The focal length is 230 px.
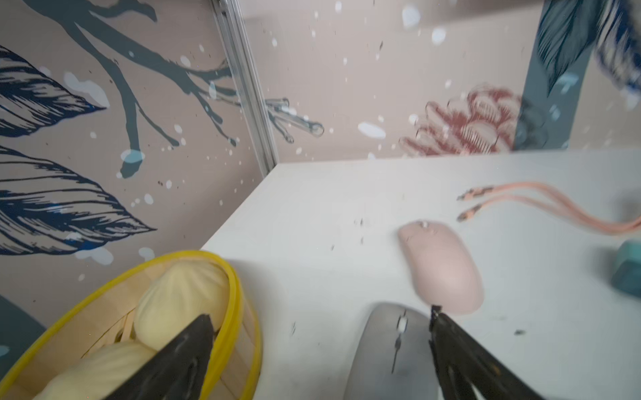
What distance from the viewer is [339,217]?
34.9 centimetres

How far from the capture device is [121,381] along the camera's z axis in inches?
5.66

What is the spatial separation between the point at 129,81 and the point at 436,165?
0.507m

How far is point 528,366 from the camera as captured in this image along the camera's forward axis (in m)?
0.169

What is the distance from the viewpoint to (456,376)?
0.082 m

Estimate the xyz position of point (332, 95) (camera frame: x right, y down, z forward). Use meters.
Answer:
(0.027, -0.219, 0.504)

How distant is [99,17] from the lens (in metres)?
0.273

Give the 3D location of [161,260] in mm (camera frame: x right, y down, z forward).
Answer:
(-163, 58, 233)

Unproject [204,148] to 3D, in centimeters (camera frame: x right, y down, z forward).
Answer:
(-22.0, -9.1, 42.7)

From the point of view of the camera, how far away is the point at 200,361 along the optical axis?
0.284 feet

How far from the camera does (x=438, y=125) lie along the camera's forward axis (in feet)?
1.571

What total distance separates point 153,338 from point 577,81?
2.229 feet

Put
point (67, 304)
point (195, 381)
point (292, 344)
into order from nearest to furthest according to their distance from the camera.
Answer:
point (195, 381)
point (292, 344)
point (67, 304)

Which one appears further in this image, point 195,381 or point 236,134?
point 236,134

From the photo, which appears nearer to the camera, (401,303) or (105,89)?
(401,303)

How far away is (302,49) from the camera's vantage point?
0.472m

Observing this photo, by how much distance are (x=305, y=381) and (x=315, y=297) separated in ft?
0.234

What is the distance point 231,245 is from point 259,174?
0.292 meters

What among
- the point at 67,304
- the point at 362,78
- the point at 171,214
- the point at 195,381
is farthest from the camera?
the point at 362,78

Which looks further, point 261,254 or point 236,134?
point 236,134

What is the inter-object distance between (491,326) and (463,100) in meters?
0.407

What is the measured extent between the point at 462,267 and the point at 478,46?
1.315 ft

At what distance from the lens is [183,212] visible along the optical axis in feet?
1.267
